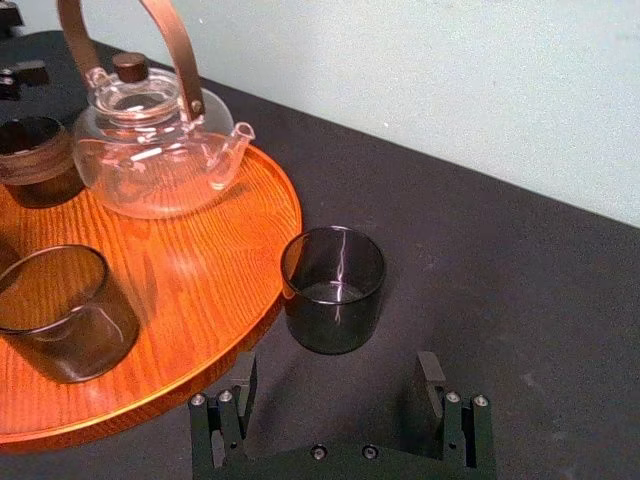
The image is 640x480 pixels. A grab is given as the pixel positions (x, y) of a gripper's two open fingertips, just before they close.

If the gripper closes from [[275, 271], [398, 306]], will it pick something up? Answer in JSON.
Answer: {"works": true}

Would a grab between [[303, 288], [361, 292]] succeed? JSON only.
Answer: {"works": false, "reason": "too_narrow"}

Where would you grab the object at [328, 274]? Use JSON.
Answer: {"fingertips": [[266, 287], [398, 293]]}

